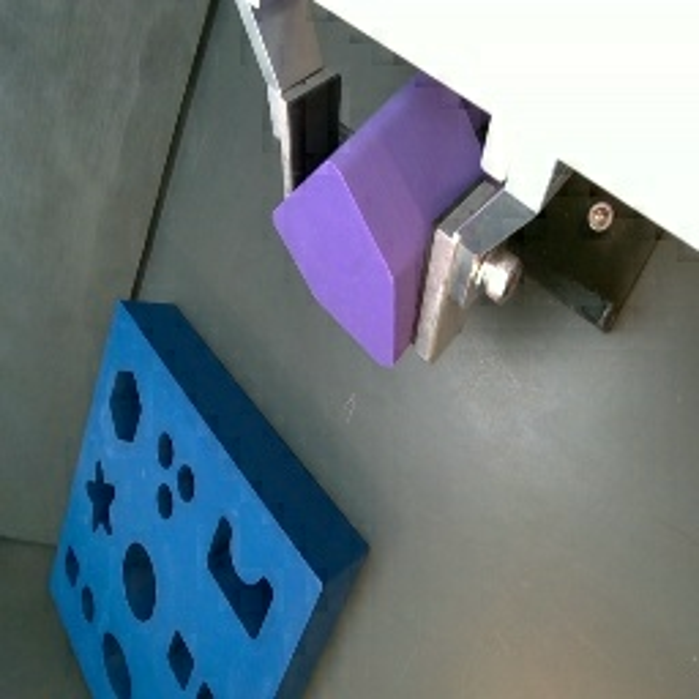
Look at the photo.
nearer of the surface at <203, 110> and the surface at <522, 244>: surface at <522, 244>
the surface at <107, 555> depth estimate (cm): 33.5
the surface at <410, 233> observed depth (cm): 11.5
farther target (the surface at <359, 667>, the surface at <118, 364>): surface at <118, 364>
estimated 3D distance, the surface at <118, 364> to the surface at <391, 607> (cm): 23.8
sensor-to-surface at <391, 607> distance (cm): 25.3
